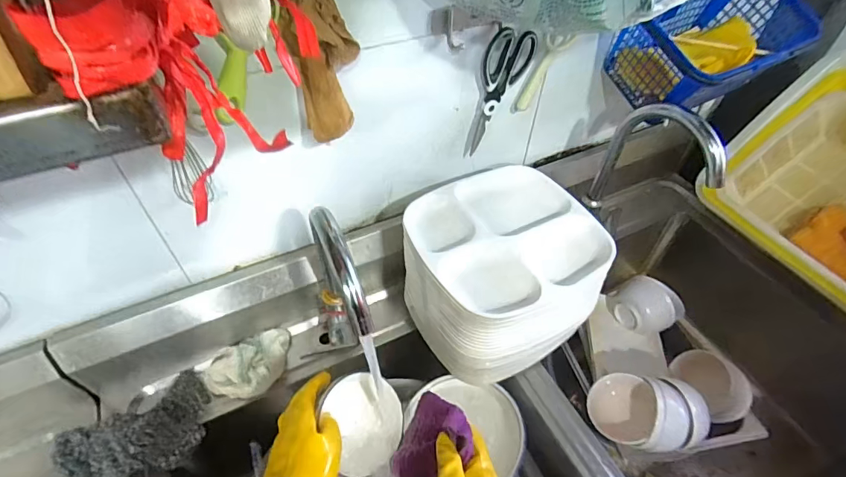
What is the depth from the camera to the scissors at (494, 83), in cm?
65.9
